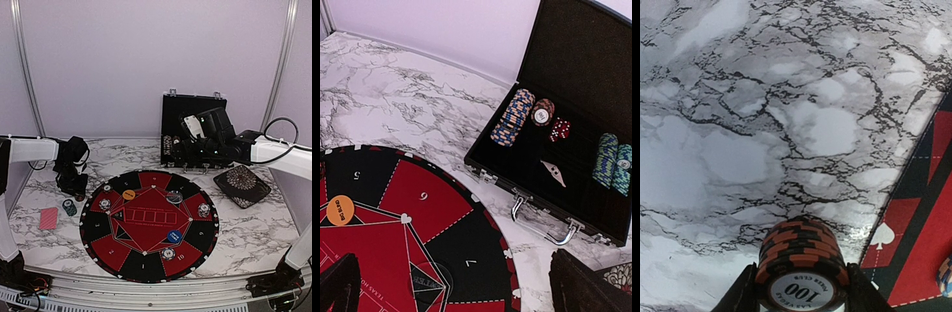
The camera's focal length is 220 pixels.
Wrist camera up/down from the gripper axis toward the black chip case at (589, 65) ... up
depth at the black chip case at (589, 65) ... 31 cm
